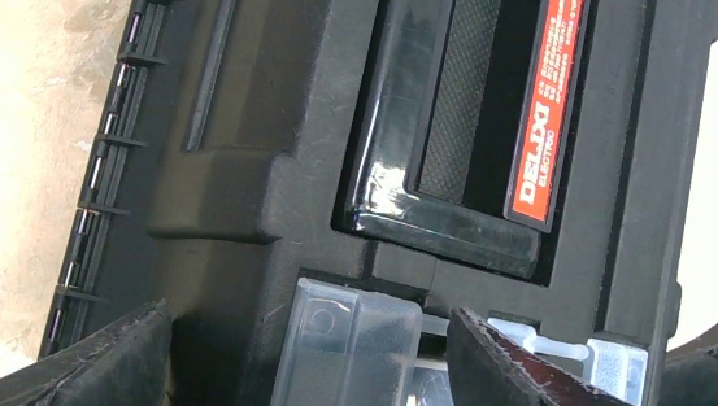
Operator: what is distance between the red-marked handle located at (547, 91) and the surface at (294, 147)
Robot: 91 millimetres
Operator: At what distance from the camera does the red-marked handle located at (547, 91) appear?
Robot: 175 millimetres
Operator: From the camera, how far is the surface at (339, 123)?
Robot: 131 millimetres
